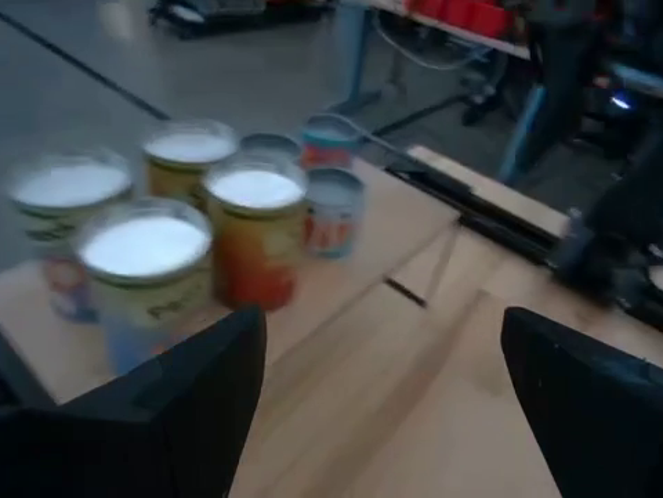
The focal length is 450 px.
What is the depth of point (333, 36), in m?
4.27
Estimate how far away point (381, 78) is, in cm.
351.0
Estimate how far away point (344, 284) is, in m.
0.38
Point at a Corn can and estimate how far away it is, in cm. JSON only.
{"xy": [194, 144], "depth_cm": 32.5}
